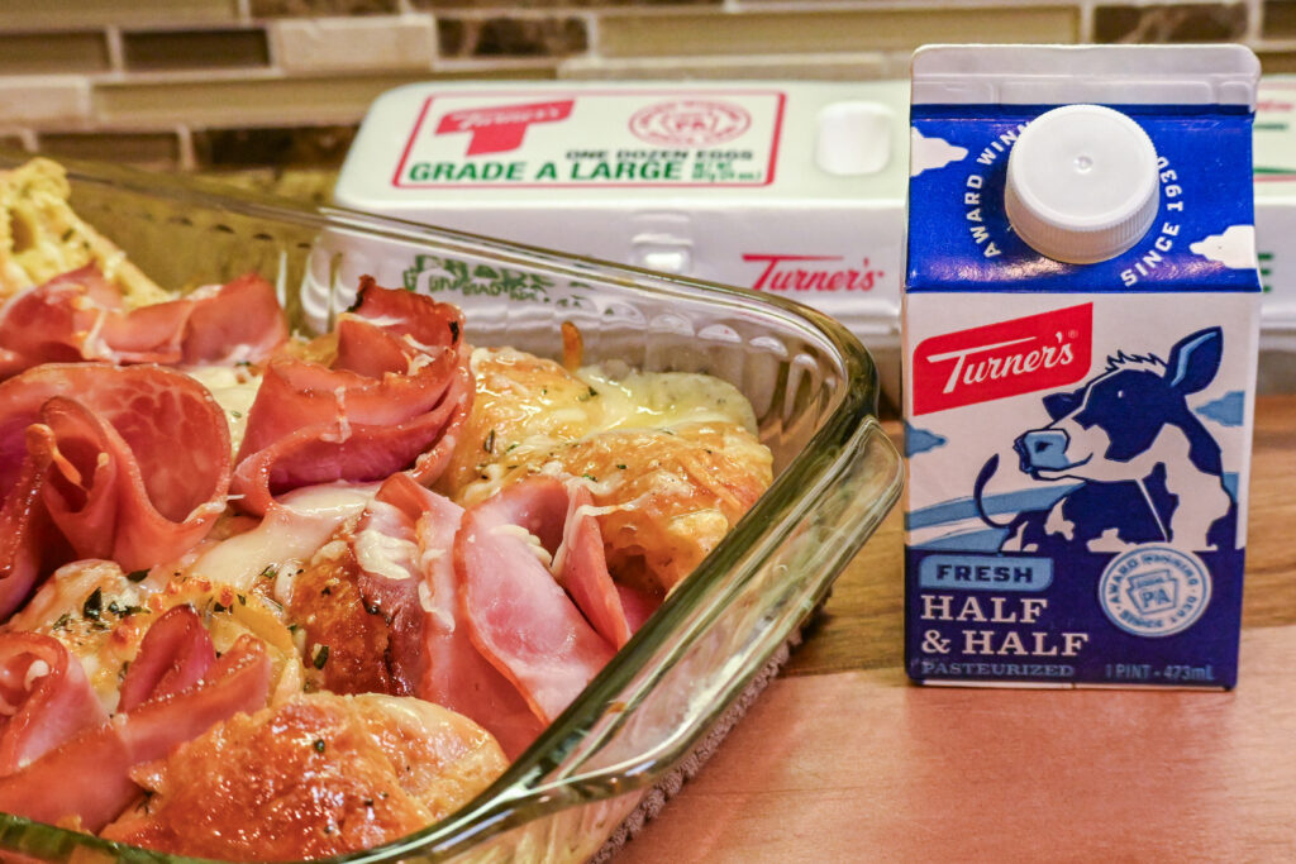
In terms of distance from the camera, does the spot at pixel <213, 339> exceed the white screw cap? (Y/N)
Y
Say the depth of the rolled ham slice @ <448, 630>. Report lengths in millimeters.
About 435 mm.
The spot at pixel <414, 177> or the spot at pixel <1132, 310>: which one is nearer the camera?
Should be the spot at pixel <1132, 310>.
